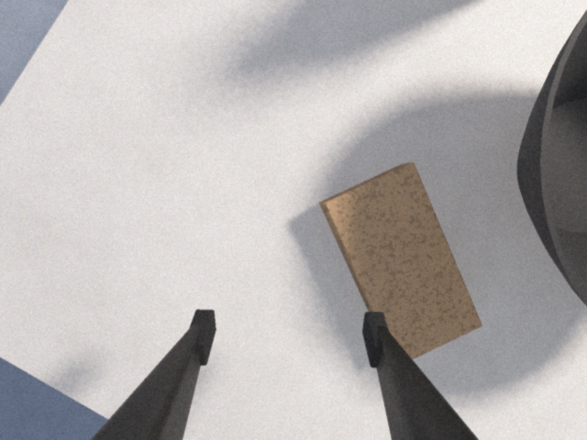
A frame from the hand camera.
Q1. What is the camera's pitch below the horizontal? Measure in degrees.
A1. 84°

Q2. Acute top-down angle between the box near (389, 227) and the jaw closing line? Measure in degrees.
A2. 64°

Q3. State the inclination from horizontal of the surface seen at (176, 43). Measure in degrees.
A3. 0°

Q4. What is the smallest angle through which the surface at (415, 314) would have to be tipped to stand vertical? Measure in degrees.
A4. 90°

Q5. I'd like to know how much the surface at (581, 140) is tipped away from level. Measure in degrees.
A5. 0°

